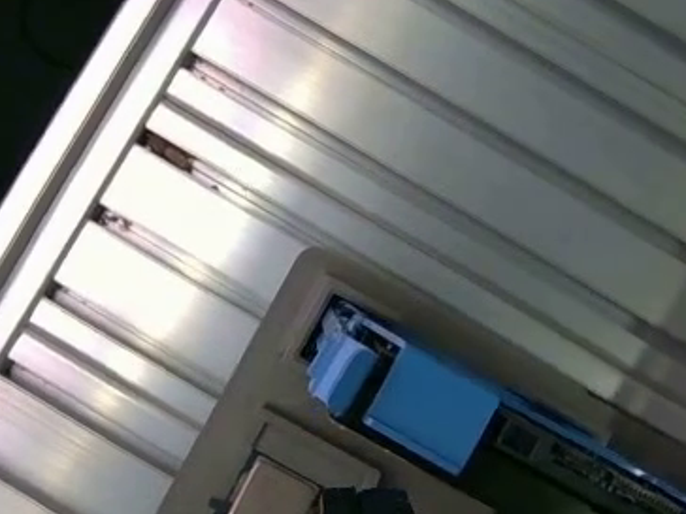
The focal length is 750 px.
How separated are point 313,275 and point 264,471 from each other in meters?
0.086

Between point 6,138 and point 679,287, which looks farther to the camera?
point 6,138

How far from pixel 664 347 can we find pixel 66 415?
0.271 metres

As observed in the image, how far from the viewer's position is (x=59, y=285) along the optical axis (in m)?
0.333

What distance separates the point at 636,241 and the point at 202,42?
8.53 inches

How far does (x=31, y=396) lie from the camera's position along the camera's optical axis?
330 millimetres

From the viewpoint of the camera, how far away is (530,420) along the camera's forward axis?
0.187m

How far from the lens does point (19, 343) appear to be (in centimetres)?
33.0

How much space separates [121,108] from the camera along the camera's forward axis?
13.05 inches

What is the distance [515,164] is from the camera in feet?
1.122

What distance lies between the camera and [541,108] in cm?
34.3

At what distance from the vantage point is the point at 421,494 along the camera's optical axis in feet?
1.078

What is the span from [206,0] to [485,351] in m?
0.201

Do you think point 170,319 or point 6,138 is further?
point 6,138

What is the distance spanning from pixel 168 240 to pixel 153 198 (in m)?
0.020

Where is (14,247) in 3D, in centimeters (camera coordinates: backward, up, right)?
(-33.0, 0.4, -14.8)

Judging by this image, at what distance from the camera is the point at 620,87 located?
345 millimetres

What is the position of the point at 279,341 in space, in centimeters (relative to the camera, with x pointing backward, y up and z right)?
(-32.7, -3.7, -2.8)

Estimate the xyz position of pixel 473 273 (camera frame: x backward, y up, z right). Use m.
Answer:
(-0.341, -0.007, 0.059)

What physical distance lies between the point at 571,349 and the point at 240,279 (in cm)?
15.3

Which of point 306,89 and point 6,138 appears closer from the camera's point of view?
point 306,89
